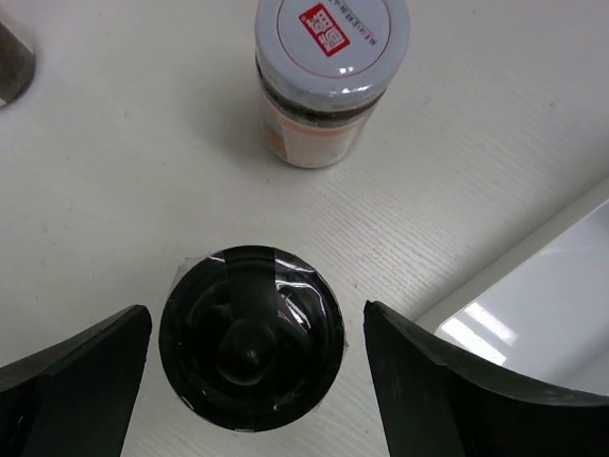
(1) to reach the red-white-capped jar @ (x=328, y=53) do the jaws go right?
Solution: yes
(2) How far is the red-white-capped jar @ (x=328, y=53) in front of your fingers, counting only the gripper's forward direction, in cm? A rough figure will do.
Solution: approx. 8 centimetres
